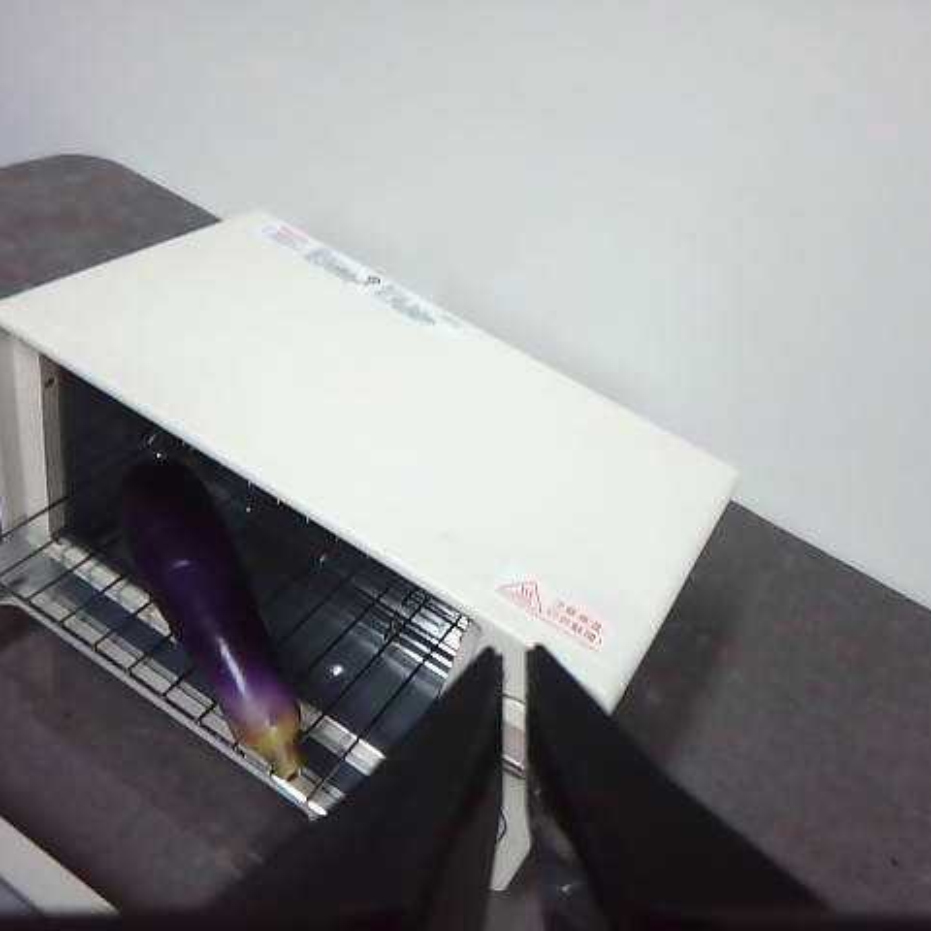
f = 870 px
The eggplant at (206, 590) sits 0.44 metres from the camera.
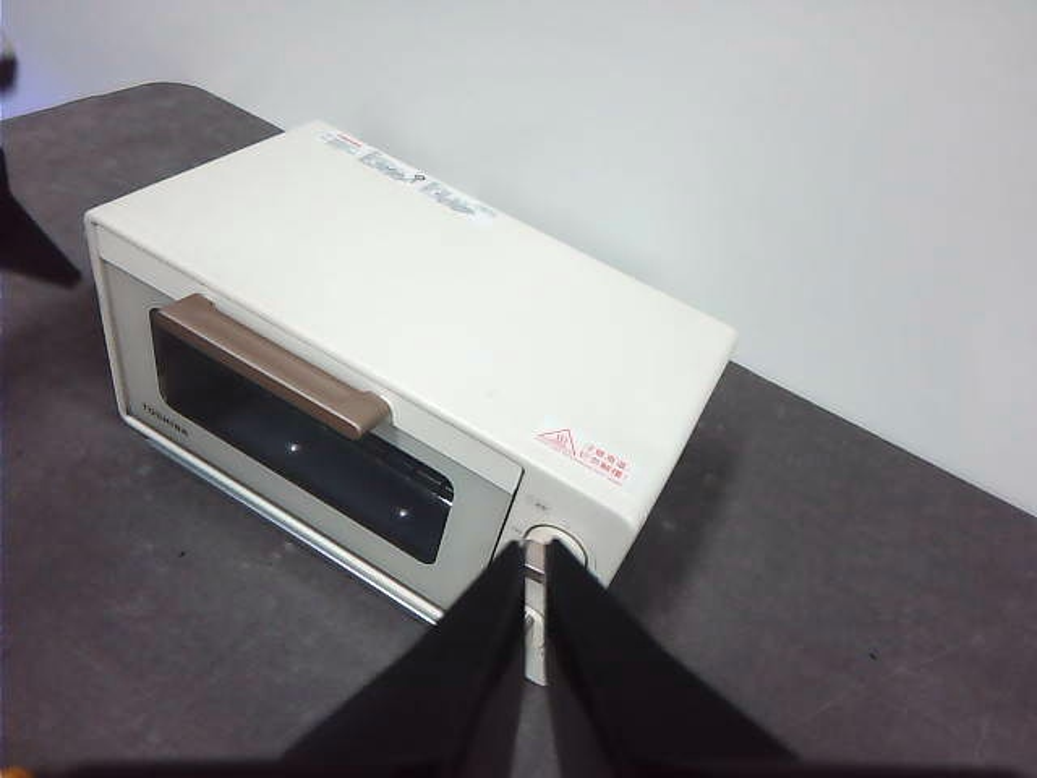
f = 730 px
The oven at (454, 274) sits 0.46 metres from the camera.
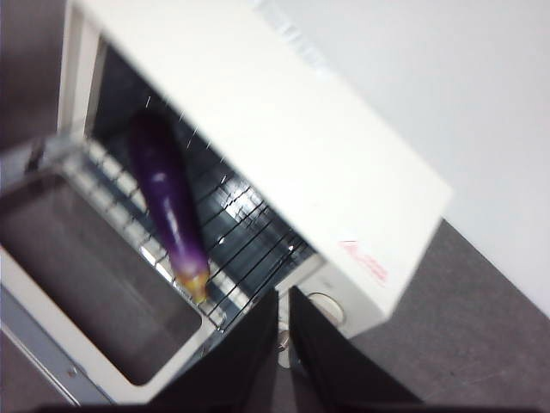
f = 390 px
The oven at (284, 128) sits 0.35 metres from the camera.
